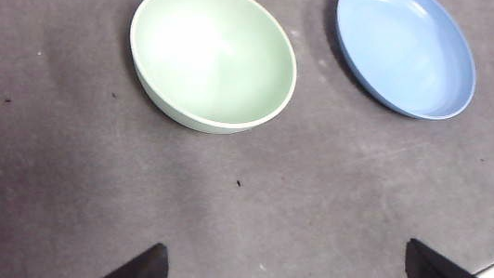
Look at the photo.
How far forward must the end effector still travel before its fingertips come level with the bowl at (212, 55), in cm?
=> 29.2
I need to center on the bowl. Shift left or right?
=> left
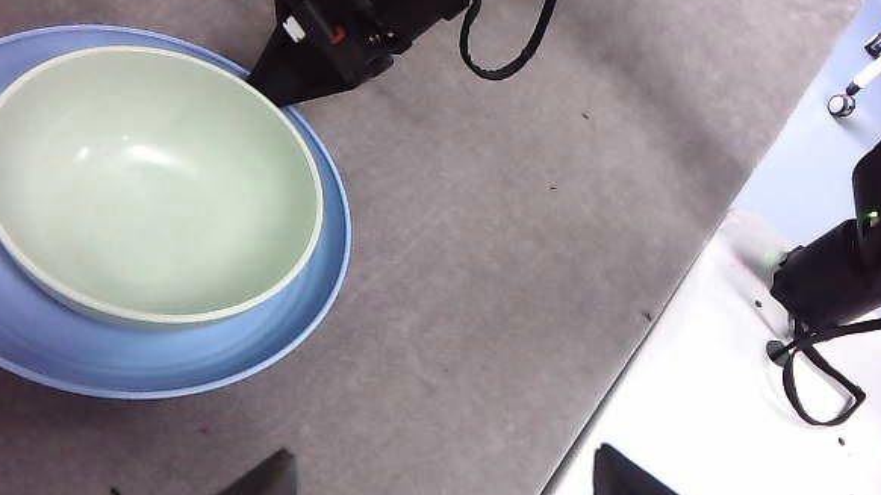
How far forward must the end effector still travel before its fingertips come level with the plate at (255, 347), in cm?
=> 17.5
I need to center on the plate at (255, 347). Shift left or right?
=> left
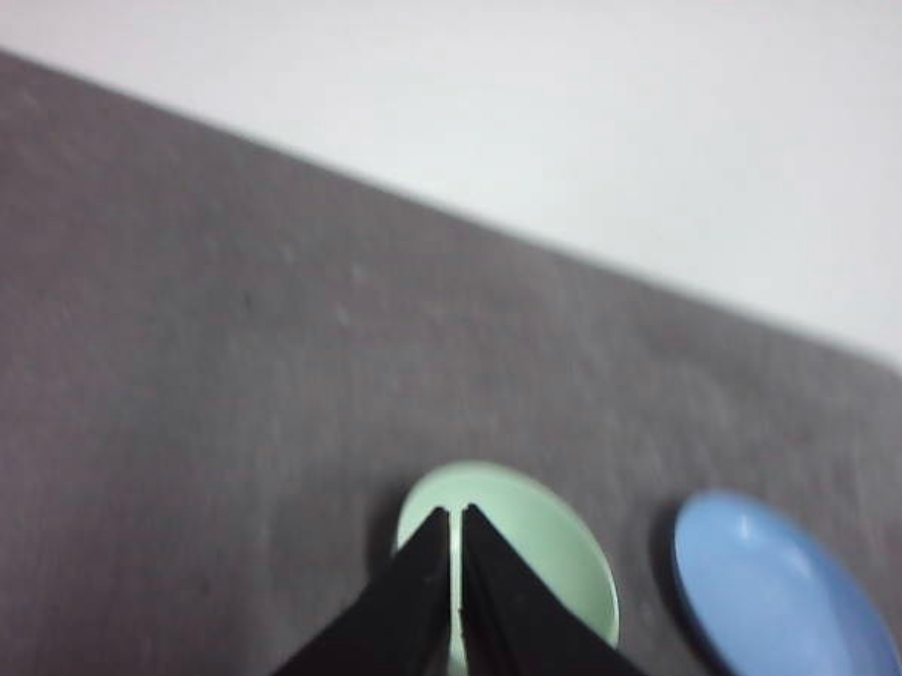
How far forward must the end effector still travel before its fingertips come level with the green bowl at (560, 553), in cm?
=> 24.8
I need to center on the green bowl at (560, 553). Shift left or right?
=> right
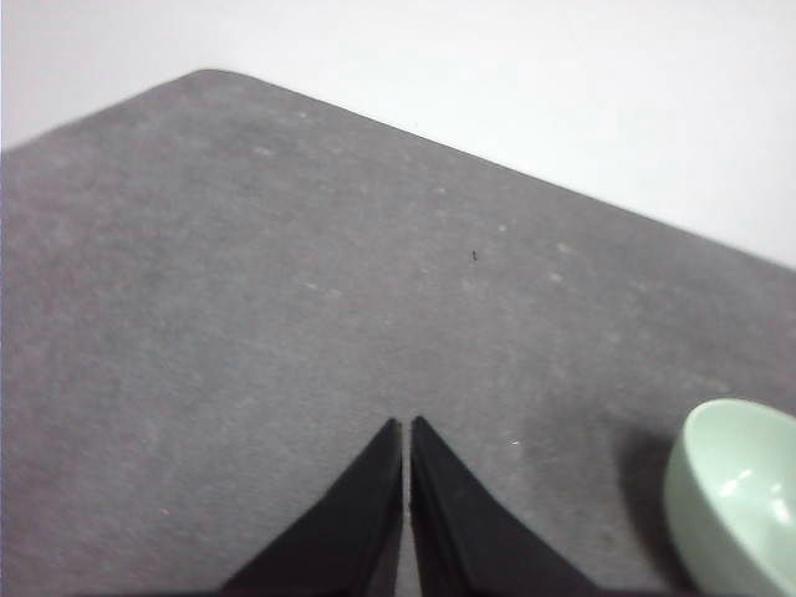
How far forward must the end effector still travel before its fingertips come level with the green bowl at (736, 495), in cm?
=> 14.7
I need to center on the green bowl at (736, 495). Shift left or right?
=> right
